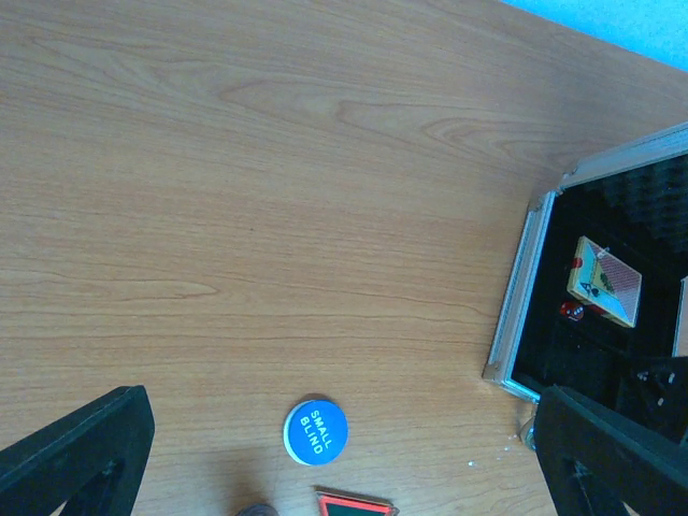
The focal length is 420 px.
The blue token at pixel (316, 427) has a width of 1.9 inches.
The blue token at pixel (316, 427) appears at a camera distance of 12.5 inches.
